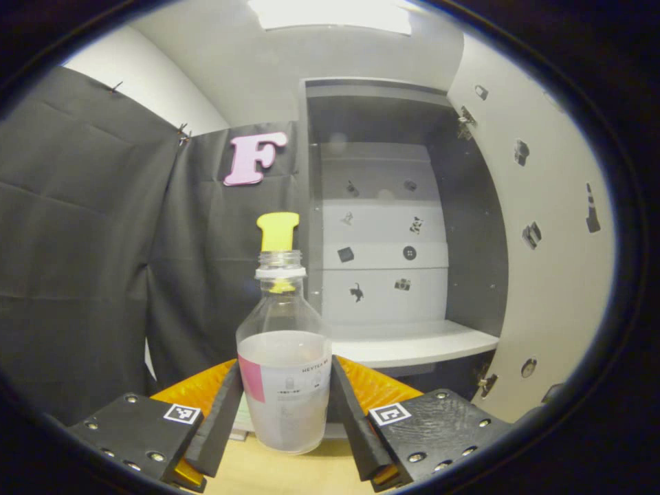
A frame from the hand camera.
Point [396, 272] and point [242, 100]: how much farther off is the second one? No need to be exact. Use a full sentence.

The difference in camera distance, point [242, 100] minus point [396, 272], is 1.44 m.

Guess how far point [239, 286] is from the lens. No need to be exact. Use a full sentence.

The camera depth at point [239, 286] is 0.75 m.

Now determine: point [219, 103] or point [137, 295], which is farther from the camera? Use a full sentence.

Of point [219, 103] and point [137, 295], the more remote from the camera is point [219, 103].

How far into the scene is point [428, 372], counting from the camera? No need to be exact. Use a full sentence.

The photo places point [428, 372] at a depth of 0.54 m.

